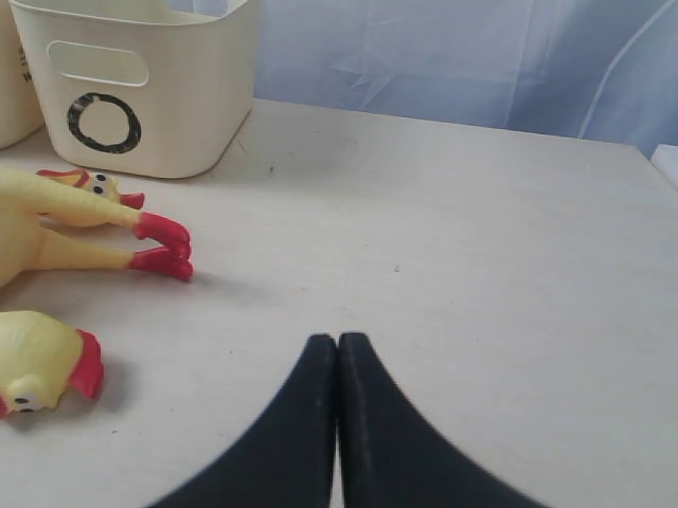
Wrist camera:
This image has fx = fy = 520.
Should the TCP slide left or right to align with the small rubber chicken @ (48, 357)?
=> That's left.
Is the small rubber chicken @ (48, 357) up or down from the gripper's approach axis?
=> The gripper should go down.
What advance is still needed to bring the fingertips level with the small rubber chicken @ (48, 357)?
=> 0.137 meters ahead.
